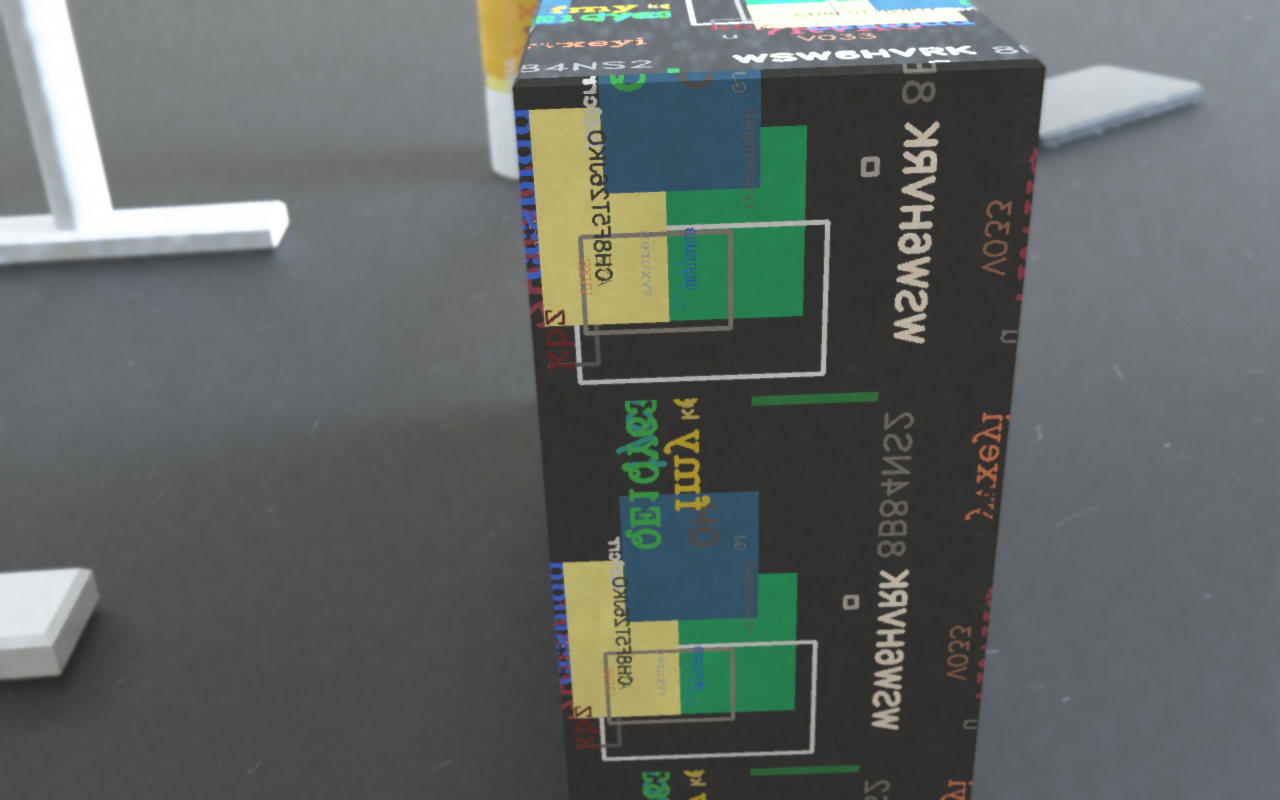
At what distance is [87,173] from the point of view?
537mm

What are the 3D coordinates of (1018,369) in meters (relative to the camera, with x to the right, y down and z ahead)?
(0.122, -0.010, 0.426)

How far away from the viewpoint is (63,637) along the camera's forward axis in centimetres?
30.4

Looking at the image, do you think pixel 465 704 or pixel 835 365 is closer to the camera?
pixel 835 365

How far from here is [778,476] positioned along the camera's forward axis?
0.173 meters

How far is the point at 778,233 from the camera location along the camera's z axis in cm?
15.8

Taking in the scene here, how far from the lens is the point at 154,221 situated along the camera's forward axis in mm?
552

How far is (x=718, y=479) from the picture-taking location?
173mm

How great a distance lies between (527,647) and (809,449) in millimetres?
152

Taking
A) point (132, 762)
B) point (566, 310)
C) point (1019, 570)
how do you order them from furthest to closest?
point (1019, 570) > point (132, 762) > point (566, 310)

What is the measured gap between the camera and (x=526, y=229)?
0.158 metres

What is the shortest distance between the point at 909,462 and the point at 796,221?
0.121 feet

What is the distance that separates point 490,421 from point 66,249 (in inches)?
9.54

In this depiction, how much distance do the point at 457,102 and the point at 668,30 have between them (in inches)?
24.02

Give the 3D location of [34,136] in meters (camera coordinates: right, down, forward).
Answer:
(-0.242, -0.105, 0.528)

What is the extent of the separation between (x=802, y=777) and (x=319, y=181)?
19.60 inches

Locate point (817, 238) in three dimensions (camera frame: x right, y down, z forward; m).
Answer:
(0.021, -0.019, 0.158)

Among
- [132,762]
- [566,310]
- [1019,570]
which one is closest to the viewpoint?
[566,310]

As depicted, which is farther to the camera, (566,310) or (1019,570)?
(1019,570)

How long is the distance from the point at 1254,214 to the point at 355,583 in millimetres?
408

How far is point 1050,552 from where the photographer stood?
333 millimetres

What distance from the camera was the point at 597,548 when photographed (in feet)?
0.585
